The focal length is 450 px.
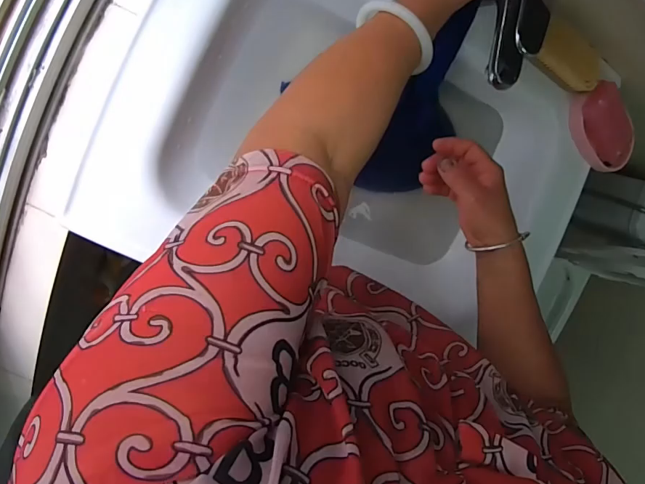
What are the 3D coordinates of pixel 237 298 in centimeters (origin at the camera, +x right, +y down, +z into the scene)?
(-3.7, 2.5, 19.4)

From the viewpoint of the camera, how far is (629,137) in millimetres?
525

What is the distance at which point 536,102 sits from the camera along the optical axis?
1.745 feet

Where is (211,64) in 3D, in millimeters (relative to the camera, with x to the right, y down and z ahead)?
(-122, -185, 445)

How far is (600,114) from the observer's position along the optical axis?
0.486m

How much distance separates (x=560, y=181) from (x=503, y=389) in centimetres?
37.3

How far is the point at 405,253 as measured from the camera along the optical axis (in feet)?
2.009

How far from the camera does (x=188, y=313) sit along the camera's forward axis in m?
0.181

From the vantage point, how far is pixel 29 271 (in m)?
0.472

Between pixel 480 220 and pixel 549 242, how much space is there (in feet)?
0.731

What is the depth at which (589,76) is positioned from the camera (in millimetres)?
474

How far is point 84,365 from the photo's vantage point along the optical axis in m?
0.163

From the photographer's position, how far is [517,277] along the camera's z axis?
42.6 centimetres

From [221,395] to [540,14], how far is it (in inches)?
14.54

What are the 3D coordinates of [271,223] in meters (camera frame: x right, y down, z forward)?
(-0.026, -0.009, 0.226)
